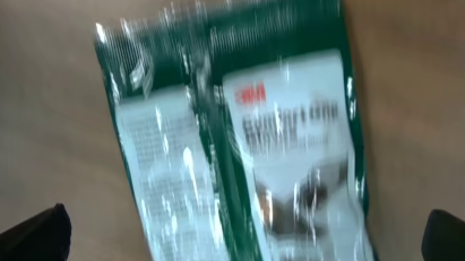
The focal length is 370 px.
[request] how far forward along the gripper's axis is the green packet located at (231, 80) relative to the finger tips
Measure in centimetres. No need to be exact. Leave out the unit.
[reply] 10
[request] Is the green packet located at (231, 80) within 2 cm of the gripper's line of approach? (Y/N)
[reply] Y
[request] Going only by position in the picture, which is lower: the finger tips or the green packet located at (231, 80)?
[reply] the finger tips
